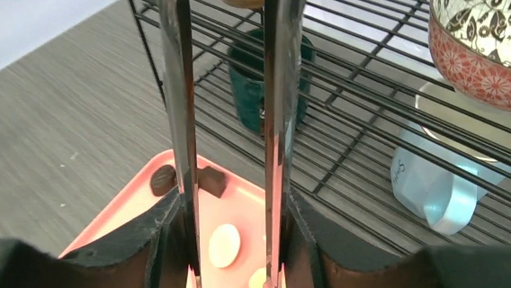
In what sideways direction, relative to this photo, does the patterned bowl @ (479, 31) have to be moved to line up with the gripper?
left

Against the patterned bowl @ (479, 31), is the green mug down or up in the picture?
down

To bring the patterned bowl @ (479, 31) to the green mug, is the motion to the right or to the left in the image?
left

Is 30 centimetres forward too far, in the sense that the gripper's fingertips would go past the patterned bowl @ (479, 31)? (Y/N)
Y

